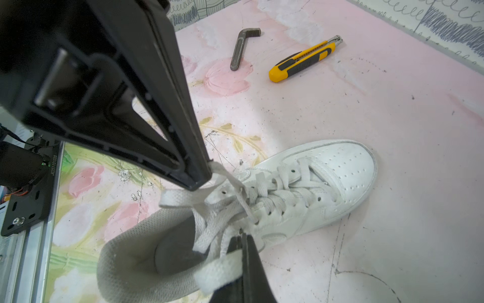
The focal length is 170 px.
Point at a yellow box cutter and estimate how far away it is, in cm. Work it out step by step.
Position in the image: (303, 59)
Edges: (269, 76), (342, 39)
Span in the image = √((342 − 269)² + (76 − 39)²) = 82 px
Actual span ≈ 15.9 cm
Distance from the camera = focal length × actual span / span in the image = 170 × 15.9 / 82 = 33.0 cm
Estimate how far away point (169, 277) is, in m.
0.143
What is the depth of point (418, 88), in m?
0.266
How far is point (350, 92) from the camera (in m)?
0.286
